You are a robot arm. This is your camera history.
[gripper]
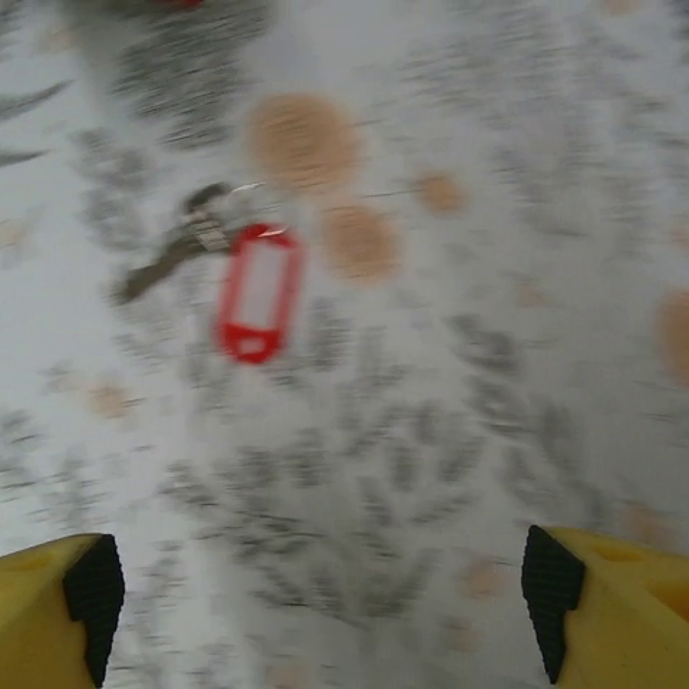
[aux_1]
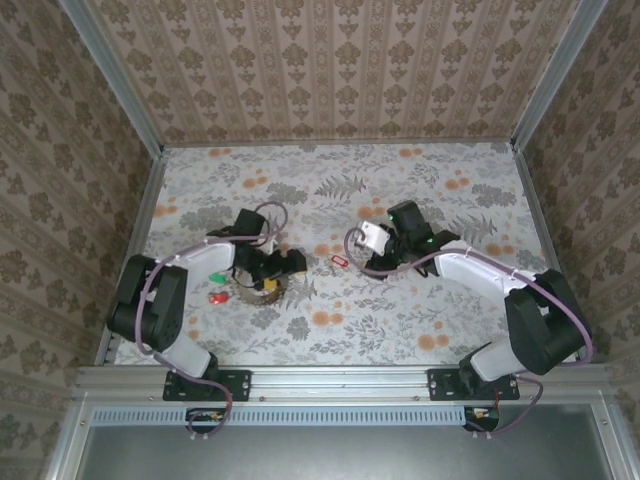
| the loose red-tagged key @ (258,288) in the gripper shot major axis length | 49 mm. |
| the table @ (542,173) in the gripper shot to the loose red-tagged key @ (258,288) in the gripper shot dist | 122 mm. |
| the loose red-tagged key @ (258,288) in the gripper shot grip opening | 25 mm. |
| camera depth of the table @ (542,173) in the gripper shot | 218 mm. |
